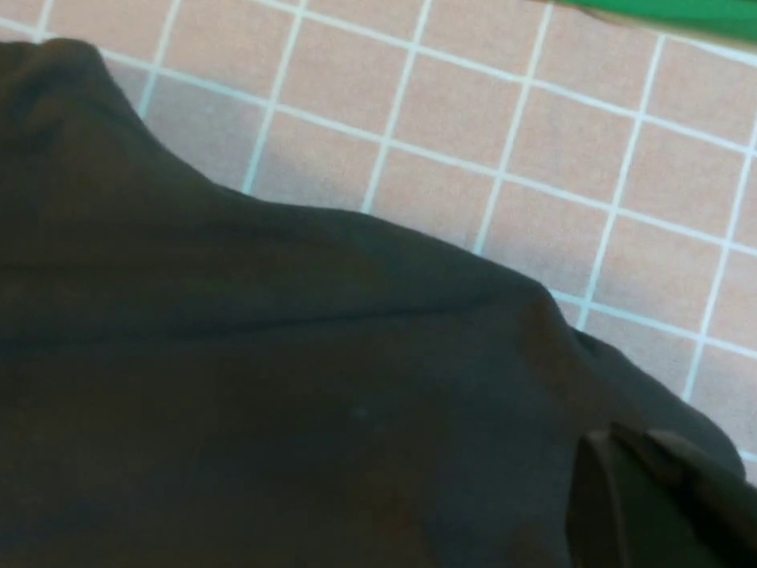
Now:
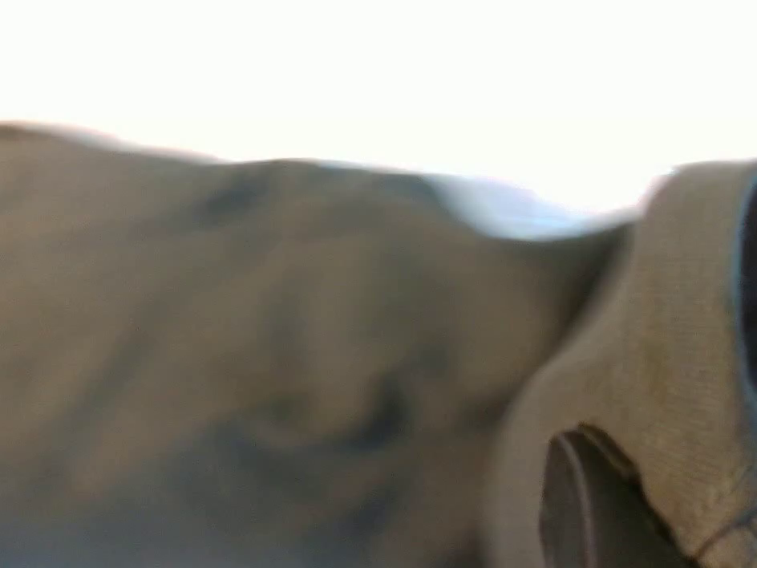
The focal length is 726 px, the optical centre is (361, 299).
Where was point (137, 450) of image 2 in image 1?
out of view
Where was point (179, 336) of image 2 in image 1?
out of view
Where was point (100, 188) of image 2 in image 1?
out of view
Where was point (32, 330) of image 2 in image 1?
out of view
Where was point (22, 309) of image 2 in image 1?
out of view
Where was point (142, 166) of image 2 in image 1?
out of view
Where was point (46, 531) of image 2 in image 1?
out of view
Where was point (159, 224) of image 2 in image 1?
out of view
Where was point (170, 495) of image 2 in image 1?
out of view
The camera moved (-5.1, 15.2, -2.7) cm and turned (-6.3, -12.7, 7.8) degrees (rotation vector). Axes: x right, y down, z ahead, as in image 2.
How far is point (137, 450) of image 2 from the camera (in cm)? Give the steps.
In image 1: out of view, so can't triangulate
Depth ≈ 29.3 cm
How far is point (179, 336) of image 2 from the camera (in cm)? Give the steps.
In image 1: out of view, so can't triangulate
Depth ≈ 31.9 cm
